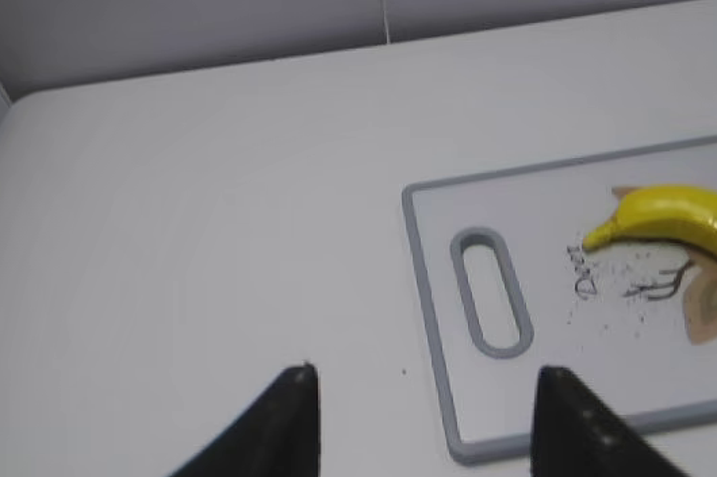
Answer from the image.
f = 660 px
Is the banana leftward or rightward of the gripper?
right
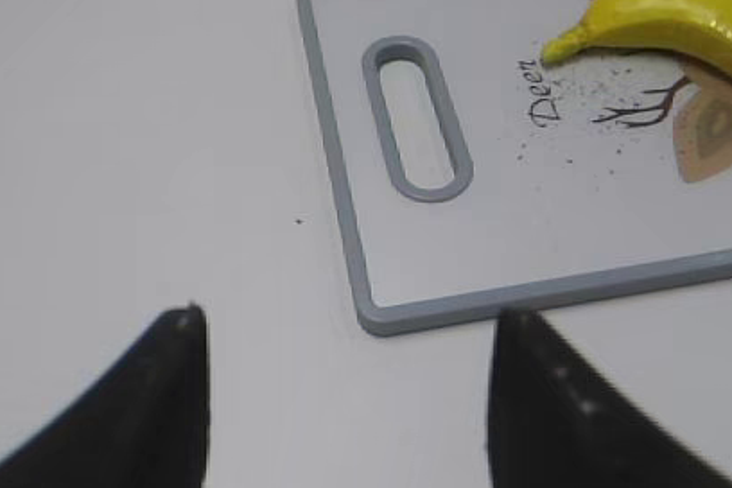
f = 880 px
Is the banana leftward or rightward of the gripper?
right
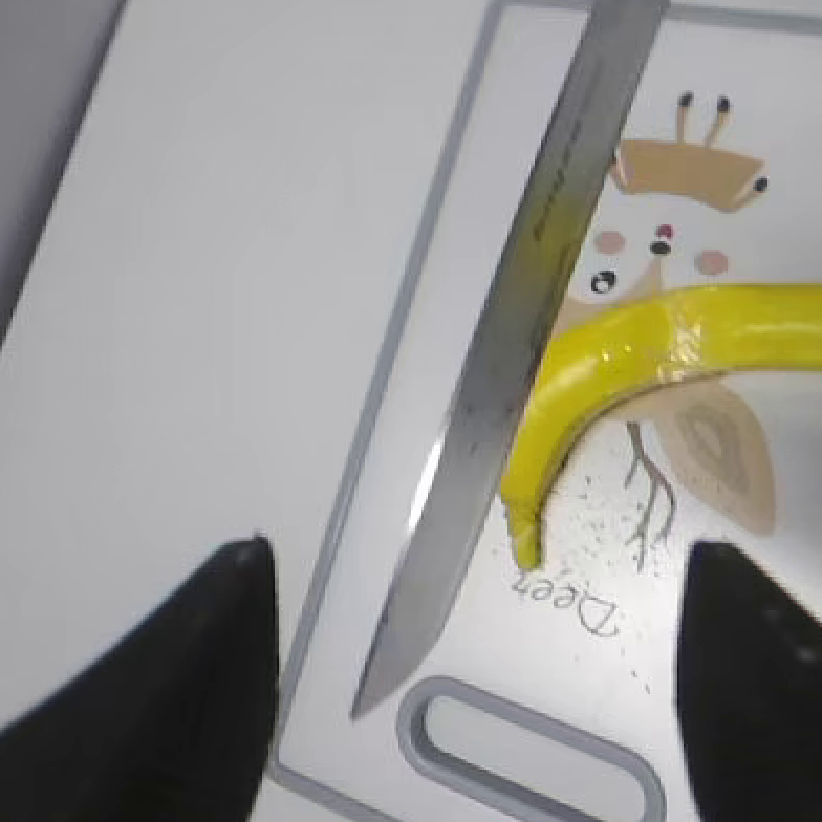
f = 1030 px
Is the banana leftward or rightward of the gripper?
right
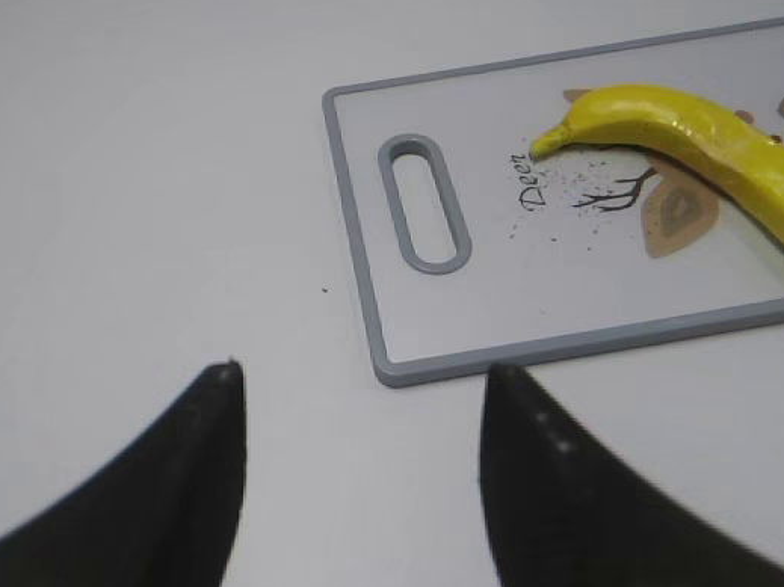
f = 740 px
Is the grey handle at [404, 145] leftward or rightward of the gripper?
right
